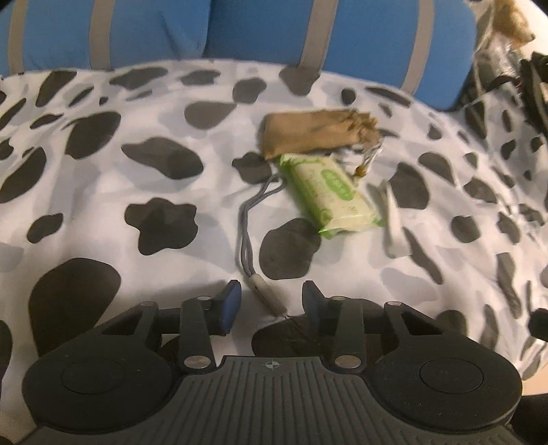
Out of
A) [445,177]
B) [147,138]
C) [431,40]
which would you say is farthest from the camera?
[431,40]

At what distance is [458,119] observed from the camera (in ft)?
1.49

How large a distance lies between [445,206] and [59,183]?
0.43 m

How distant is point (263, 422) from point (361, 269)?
177mm

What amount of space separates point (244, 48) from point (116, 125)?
28.3cm

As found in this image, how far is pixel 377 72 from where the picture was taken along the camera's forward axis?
0.41m

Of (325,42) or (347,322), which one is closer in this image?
(347,322)

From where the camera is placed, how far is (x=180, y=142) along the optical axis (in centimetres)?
24.8

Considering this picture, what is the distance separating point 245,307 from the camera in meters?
0.17

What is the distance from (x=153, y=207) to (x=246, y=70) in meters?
0.30

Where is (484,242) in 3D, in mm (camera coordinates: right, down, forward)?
(262, 17, 235)

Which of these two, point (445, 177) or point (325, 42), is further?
point (325, 42)

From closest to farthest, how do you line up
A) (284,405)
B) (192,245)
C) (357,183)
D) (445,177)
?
(284,405) < (192,245) < (357,183) < (445,177)

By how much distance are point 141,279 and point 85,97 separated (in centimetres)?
36.1

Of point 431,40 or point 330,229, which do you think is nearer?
point 330,229

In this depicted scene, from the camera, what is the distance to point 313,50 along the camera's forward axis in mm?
373

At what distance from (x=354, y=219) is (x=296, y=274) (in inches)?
2.73

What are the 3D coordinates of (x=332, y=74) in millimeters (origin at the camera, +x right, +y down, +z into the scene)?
(113, -290, 408)

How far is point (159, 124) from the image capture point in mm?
244

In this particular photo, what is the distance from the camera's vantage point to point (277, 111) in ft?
1.06

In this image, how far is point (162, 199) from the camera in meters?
0.20

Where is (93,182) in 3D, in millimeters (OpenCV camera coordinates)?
(-162, -41, 187)

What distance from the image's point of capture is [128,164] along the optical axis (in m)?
0.21
